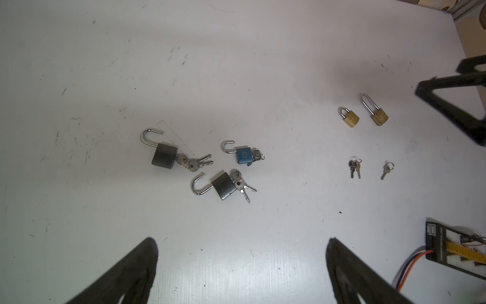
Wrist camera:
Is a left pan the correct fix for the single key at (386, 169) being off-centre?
no
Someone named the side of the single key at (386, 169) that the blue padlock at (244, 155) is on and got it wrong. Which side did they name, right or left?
right
